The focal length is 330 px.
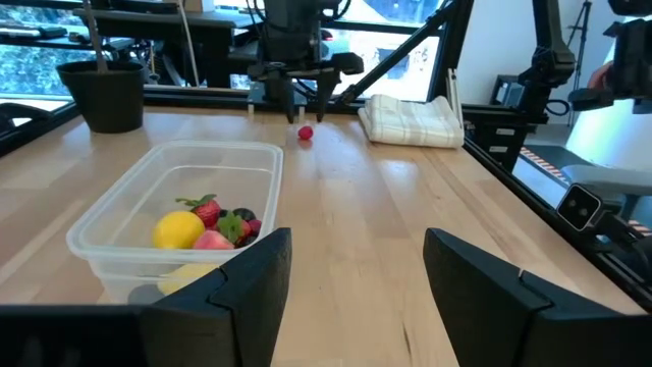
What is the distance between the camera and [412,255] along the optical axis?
331 millimetres

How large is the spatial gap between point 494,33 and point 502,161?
2.202 metres

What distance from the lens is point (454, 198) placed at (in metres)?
0.438

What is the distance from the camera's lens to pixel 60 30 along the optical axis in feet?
4.625

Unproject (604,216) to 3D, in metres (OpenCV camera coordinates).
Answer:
(0.296, 0.033, 0.351)

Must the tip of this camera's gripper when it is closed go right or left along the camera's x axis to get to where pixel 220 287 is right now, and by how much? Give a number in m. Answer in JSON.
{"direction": "left", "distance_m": 0.032}

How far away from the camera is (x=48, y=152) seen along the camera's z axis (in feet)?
1.497

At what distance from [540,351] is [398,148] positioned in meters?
0.540

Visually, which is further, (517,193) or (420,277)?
(517,193)

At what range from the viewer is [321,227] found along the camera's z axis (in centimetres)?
36.0

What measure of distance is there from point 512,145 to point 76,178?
32.18 inches

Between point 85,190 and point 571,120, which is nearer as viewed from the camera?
point 85,190

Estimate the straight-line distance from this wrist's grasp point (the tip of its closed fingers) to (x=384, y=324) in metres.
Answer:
0.174

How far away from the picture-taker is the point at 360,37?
3.019m

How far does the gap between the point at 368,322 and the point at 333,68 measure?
0.382m

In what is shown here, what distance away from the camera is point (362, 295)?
28.1 centimetres

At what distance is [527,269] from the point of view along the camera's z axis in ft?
1.069

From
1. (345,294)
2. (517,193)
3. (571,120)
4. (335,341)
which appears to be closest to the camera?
(335,341)

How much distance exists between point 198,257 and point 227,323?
0.493 ft

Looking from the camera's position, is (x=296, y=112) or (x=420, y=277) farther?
(x=296, y=112)

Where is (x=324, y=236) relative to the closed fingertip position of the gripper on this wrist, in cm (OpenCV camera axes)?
(-1.5, 3.3, 23.8)

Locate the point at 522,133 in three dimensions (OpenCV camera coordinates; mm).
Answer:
(438, -121, 742)

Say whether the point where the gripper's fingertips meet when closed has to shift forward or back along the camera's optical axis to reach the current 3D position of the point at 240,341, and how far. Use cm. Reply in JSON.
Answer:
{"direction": "back", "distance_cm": 4.5}

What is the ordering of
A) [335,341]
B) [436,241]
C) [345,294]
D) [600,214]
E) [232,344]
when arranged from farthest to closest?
[600,214], [345,294], [335,341], [436,241], [232,344]

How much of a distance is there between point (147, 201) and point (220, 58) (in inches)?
28.43

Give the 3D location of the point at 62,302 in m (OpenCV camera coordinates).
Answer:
(-0.202, 0.088, 0.247)

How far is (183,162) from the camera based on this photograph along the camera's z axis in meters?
0.337
